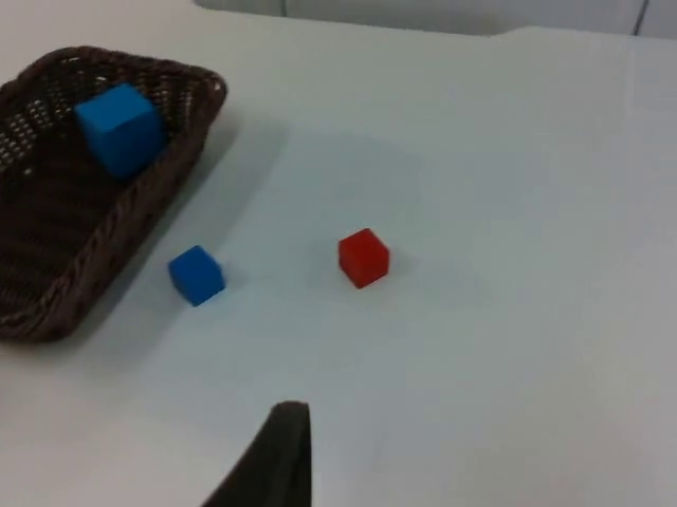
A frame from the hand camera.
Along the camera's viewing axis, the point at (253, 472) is 88 millimeters out.
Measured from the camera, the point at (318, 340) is 472 millimeters away.
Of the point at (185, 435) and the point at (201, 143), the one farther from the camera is the point at (201, 143).
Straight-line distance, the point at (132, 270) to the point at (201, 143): 133 millimeters.
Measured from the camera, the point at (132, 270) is 527 millimeters away.
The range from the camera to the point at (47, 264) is 520 millimeters.
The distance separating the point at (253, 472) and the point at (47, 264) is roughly 486 millimeters.
